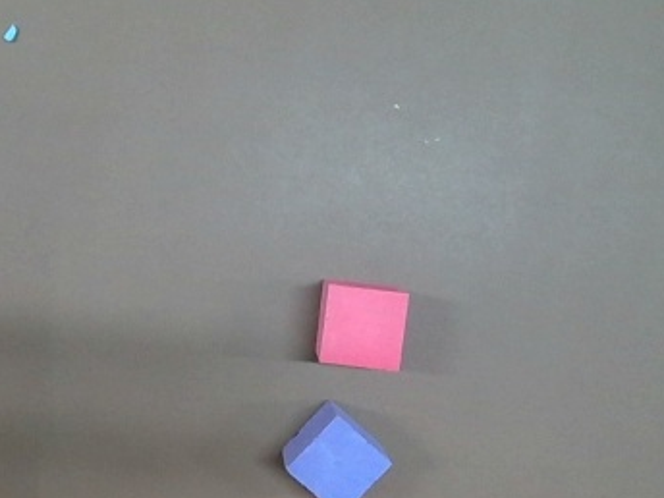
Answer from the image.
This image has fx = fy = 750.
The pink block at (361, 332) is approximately 6.2cm in width.
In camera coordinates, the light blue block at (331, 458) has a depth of 56.4cm.
